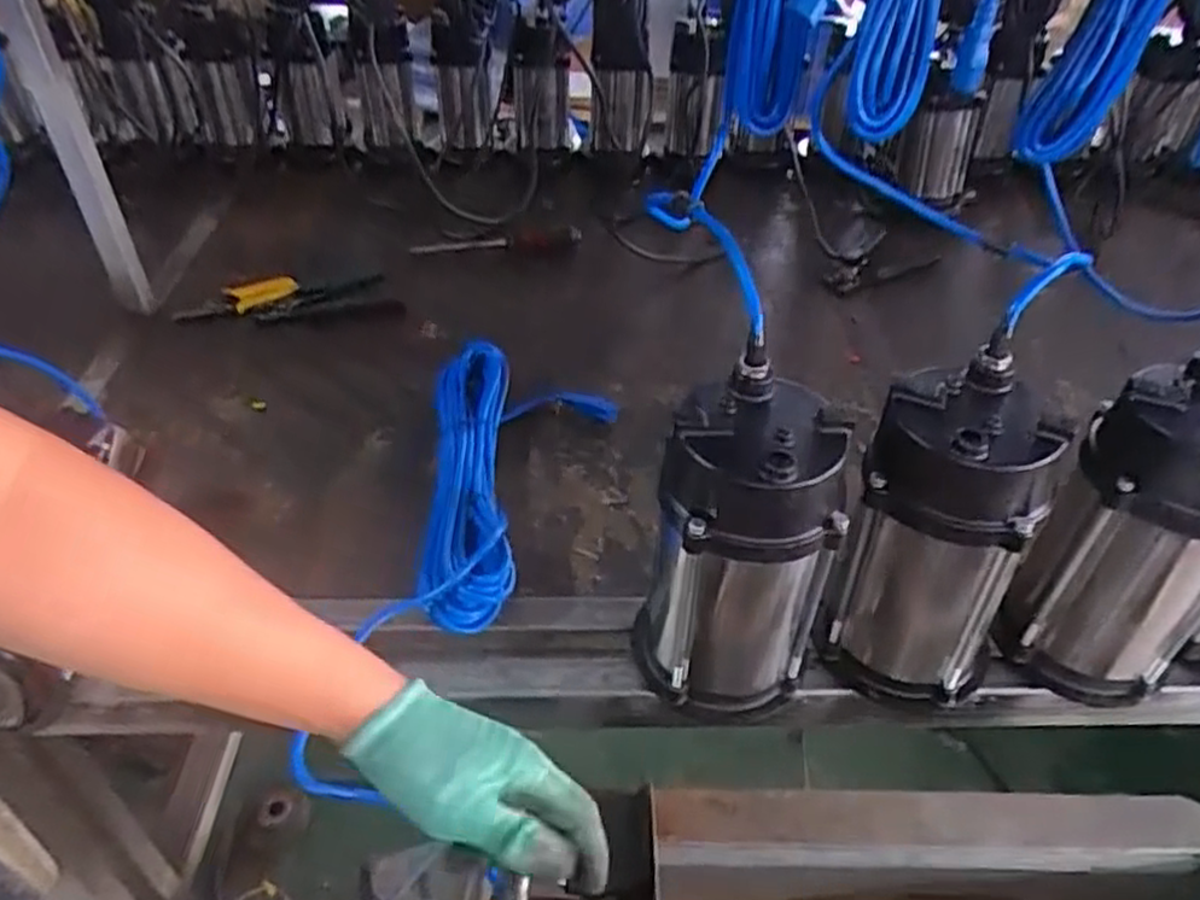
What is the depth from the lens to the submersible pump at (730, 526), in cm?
63.2
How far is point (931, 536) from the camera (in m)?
0.57
